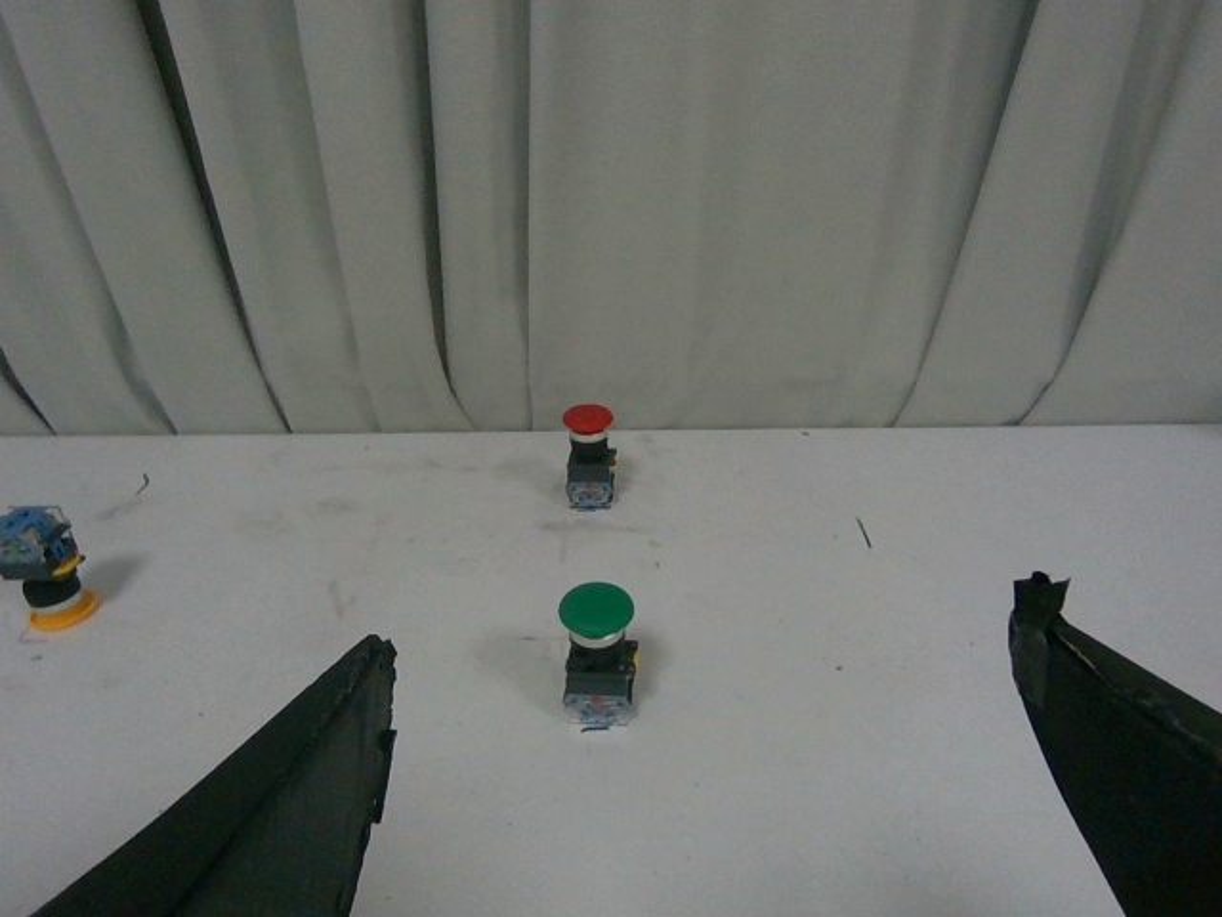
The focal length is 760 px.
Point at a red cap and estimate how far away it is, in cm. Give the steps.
Pixel: (583, 419)
Endpoints: (562, 419), (613, 419)
Apparent span = 613 - 562 = 51 px
Physical span: about 3.8 cm
Depth = focal length * physical span / apparent span = 760 * 3.8 / 51 = 56.6 cm
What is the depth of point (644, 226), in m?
0.583
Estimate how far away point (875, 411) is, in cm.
69.0
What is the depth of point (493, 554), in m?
0.547
